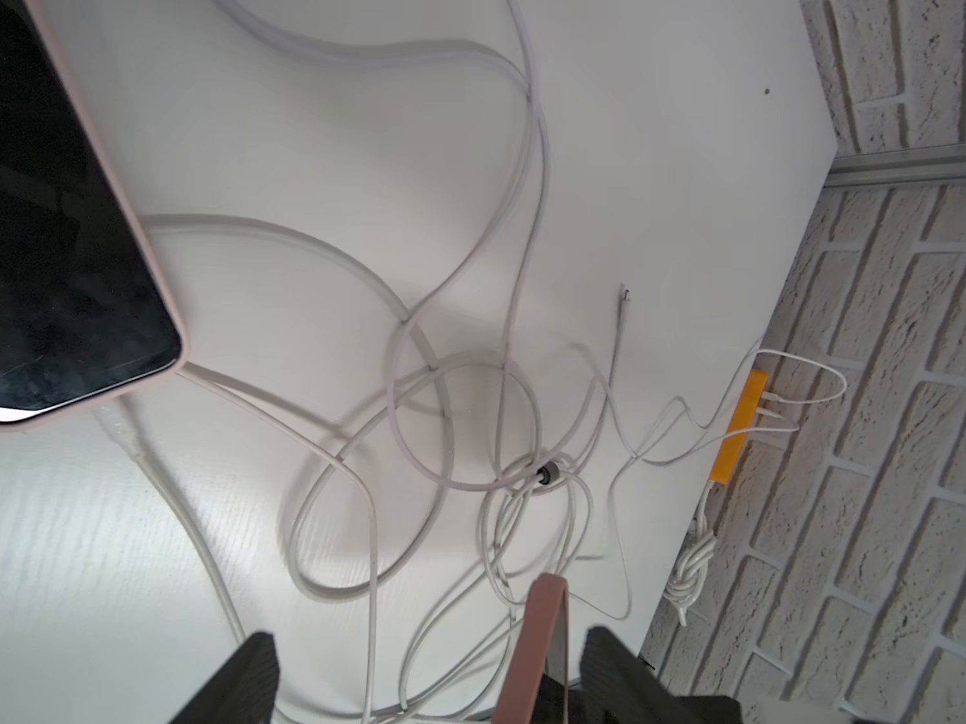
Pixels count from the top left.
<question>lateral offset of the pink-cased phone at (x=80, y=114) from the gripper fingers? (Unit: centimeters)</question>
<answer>12.1 cm to the left</answer>
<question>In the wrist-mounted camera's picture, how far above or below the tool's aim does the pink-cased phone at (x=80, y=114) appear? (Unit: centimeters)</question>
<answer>10.2 cm up</answer>
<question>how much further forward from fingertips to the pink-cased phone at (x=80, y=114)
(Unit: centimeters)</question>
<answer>11.0 cm</answer>
